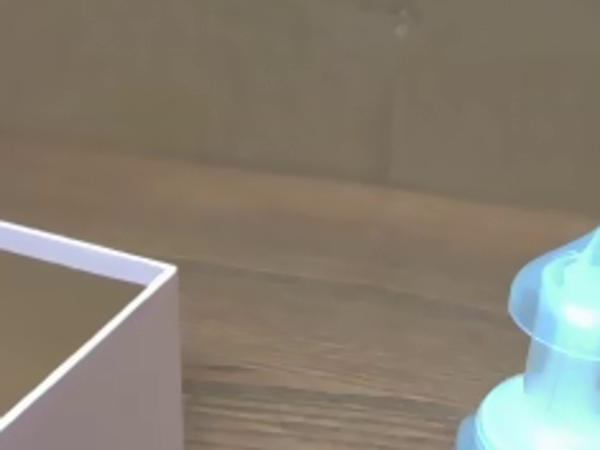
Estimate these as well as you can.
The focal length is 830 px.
### I need to know which is nearer the camera, the table @ x=568, y=200 or the box @ x=103, y=446. Answer in a sentence.
In this photo, of the table @ x=568, y=200 and the box @ x=103, y=446, the one closer to the camera is the box.

### distance from the box @ x=103, y=446 to the table @ x=568, y=200? Roughly is fine. Answer in a sentence.
A string stretched from the box @ x=103, y=446 to the table @ x=568, y=200 would measure 42 cm.

### The point at x=437, y=269 closer than 28 cm to the lens?
No.

